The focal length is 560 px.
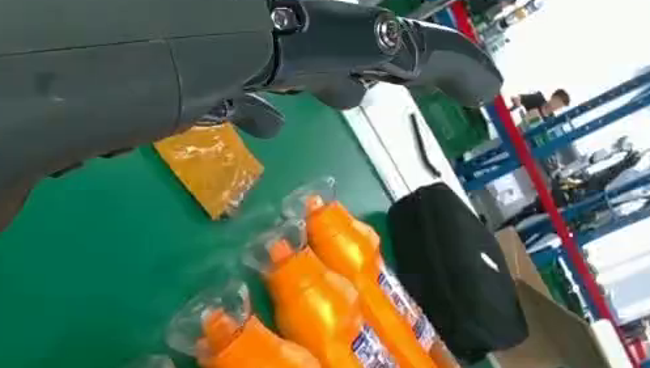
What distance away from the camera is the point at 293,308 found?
0.448m

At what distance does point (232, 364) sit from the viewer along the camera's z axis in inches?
13.48

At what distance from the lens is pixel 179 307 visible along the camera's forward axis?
39.3 centimetres

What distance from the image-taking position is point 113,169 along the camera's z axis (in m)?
0.408
